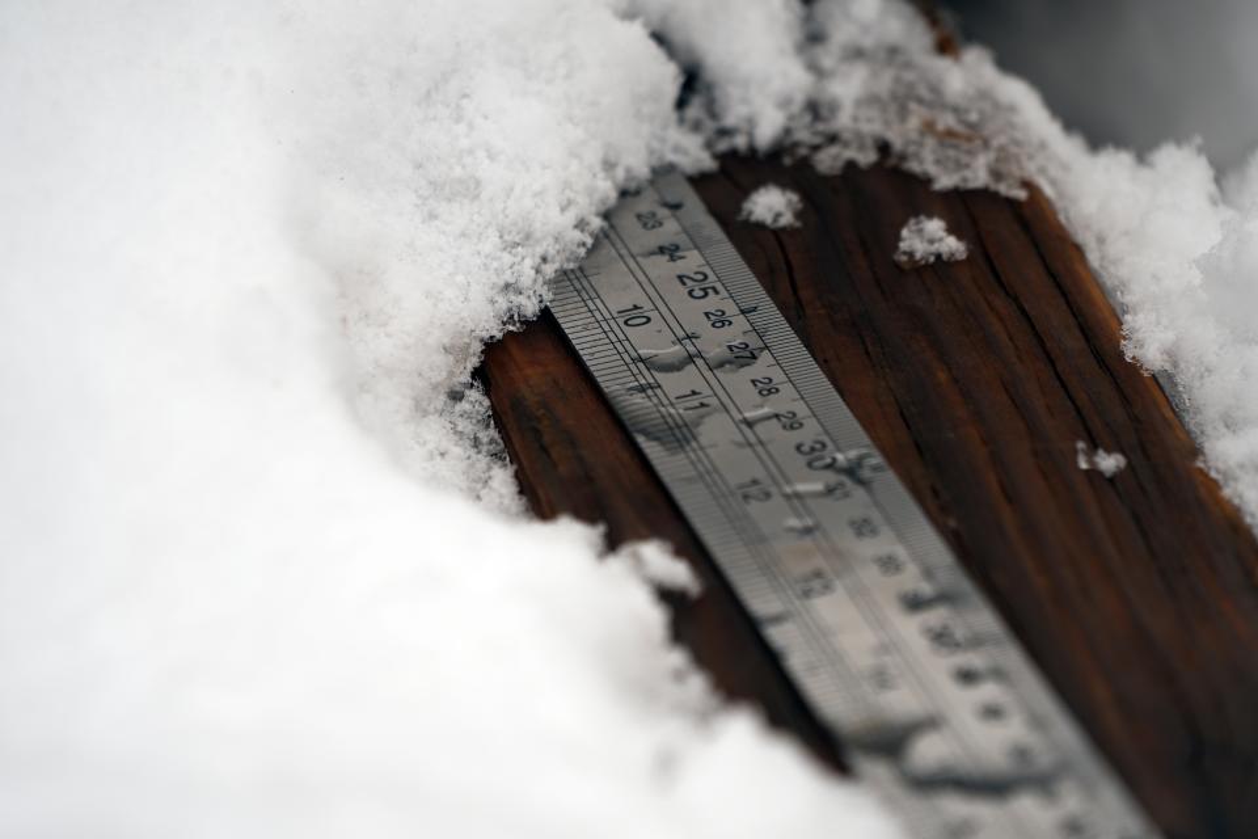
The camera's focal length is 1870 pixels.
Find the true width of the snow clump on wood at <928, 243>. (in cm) about 1.3 centimeters
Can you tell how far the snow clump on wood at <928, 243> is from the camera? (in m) about 0.358 meters
